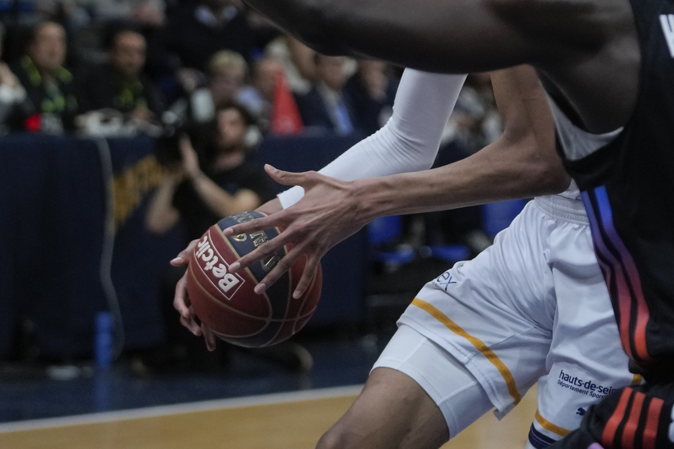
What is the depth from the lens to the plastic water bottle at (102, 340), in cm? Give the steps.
Opposite edges: (104, 311), (103, 370)
Real span parallel to the image plane ≈ 35.7 cm
Span in pixels = sqrt((104 - 103)^2 + (370 - 311)^2) = 59 px
Focal length ≈ 1520 px
Depth = focal length * real span / span in pixels = 1520 * 35.7 / 59 = 919.7 cm
